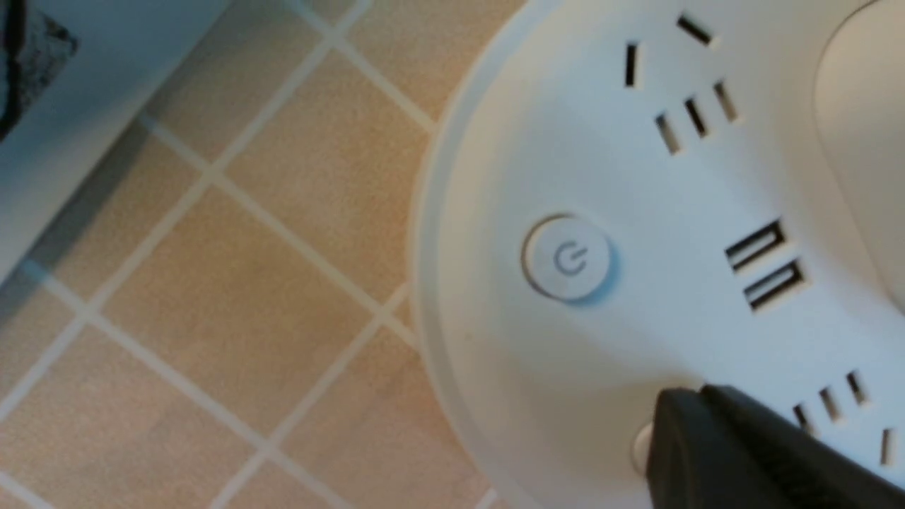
**Question:** Estimate how far from the lens the button seen at 567,246 is.
**Answer:** Close to 10.9 cm.

**Question:** What width must the gripper clear to close on the button seen at 567,246?
**Answer:** About 1.6 cm across.

